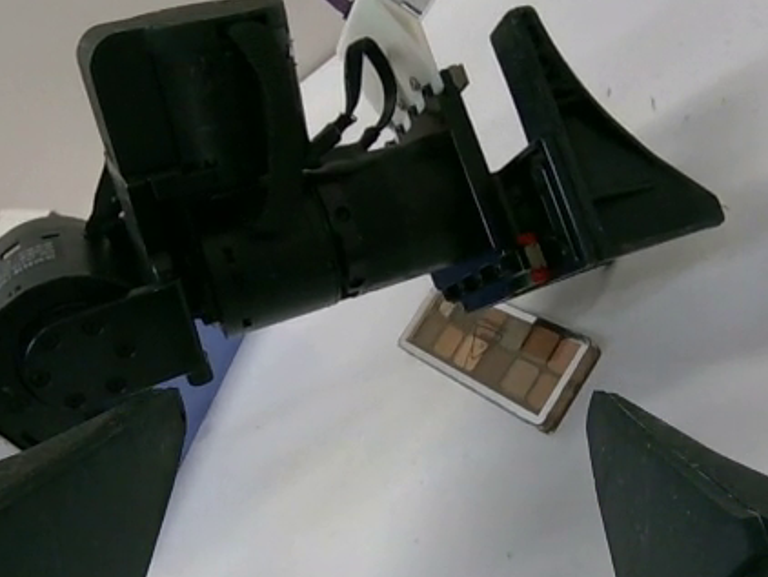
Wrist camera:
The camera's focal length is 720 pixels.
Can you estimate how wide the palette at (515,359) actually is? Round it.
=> The estimated width of the palette at (515,359) is 5cm.
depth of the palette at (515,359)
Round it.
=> Along the camera's viewing axis, the palette at (515,359) is 38cm out.
